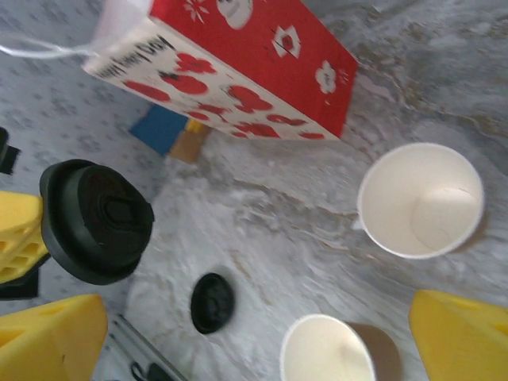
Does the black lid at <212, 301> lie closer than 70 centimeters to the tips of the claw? yep
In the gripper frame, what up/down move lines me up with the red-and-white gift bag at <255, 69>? up 5.1 centimeters
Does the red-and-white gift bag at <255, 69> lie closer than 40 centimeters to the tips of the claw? yep
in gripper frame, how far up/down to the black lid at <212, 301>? down 29.5 centimeters
